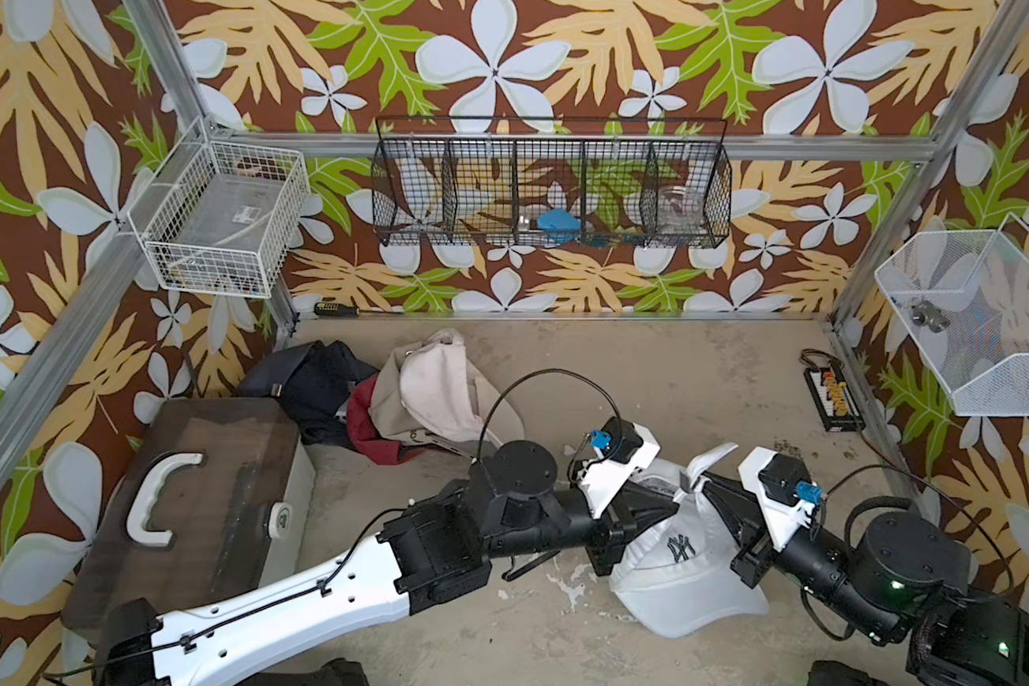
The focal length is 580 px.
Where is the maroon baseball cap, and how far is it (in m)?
(367, 438), 0.937 m
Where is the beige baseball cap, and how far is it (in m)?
(389, 415), 0.932 m
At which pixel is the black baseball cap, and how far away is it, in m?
(310, 380), 1.012 m
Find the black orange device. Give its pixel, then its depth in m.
(841, 411), 1.065 m
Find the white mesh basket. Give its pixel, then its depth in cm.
(1005, 328), 82.9 cm
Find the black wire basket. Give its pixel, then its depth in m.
(456, 180), 1.019 m
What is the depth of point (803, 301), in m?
1.25
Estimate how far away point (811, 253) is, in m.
1.16
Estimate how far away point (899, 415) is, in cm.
109.4
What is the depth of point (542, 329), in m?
1.22
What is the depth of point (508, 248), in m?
1.14
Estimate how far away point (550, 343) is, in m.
1.20
